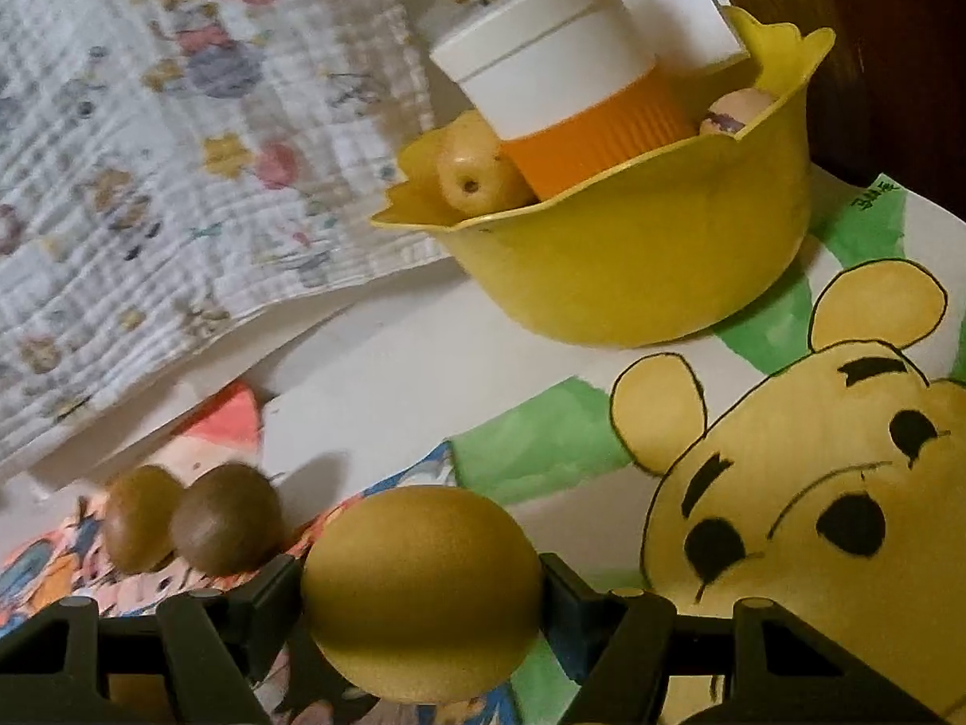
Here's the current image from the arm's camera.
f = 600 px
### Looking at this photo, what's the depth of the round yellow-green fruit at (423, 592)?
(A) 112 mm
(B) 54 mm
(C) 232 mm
(A)

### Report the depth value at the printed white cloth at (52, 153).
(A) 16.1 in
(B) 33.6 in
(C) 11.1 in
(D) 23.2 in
(C)

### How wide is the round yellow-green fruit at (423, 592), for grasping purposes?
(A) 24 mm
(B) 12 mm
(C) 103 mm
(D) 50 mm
(D)

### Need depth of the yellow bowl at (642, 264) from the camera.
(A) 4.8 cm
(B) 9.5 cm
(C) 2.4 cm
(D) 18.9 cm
(D)

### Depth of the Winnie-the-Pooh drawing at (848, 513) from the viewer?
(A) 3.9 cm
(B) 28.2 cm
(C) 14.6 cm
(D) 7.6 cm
(C)

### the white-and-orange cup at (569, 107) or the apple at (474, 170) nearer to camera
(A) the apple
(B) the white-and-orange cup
(B)

